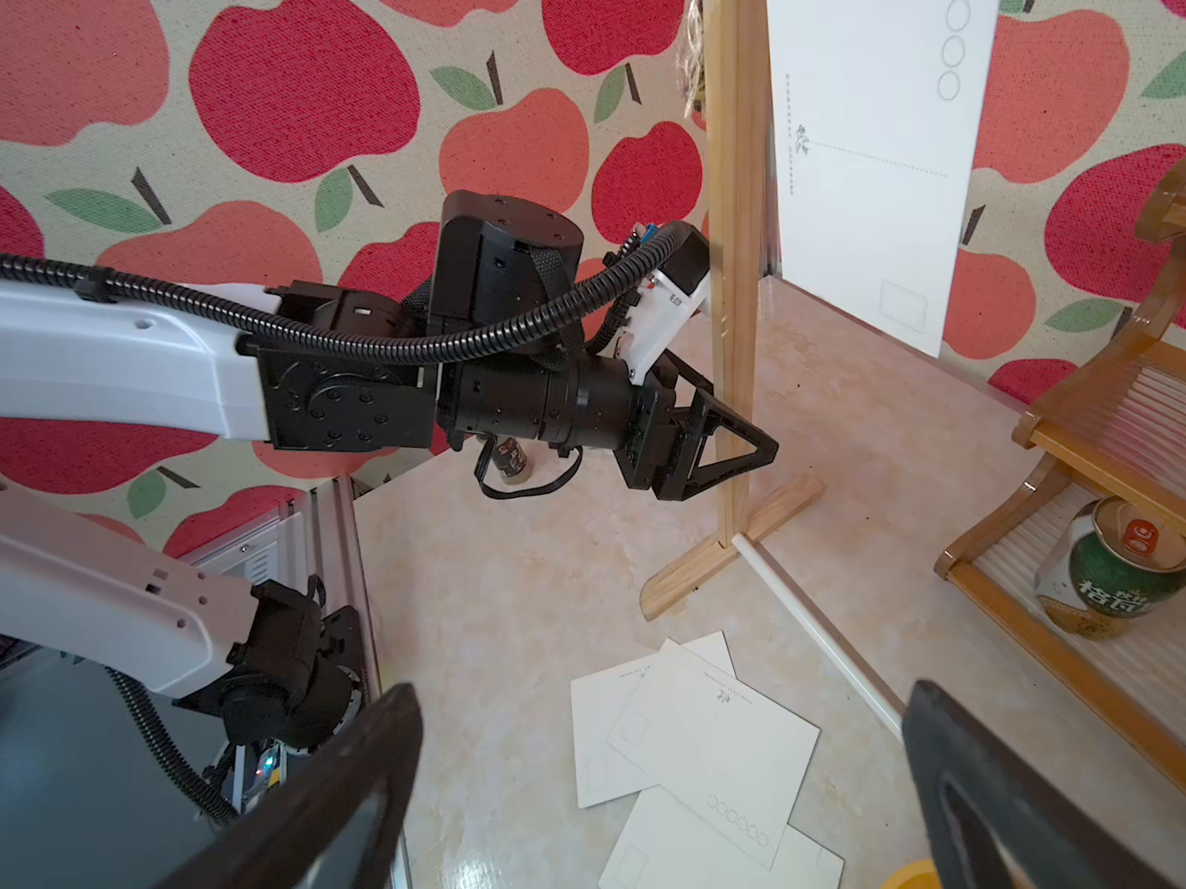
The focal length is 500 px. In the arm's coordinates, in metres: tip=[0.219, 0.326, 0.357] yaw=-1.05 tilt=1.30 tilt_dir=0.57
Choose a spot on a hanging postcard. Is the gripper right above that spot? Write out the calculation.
Hanging postcard: at (866, 170)
Spot straight below the gripper: below the picture
Offset right in the picture ~ 0.085 m
Offset up in the picture ~ 0.174 m
Picture right, in the arm's axes = (cos(yaw), sin(yaw)) = (cos(-1.05), sin(-1.05)) = (0.498, -0.867)
Picture up, in the arm's axes = (-sin(yaw), cos(yaw)) = (0.867, 0.498)
Move = offset right * picture right + offset up * picture up = 0.085 * (0.498, -0.867) + 0.174 * (0.867, 0.498) = (0.193, 0.013) m
New position = tip + move = (0.219, 0.326) + (0.193, 0.013) = (0.412, 0.339) m
Distance to move = sqrt(0.193**2 + 0.013**2) = 0.193 m
Lined up (within 0.02 m)? 0.193 >= 0.02, so no
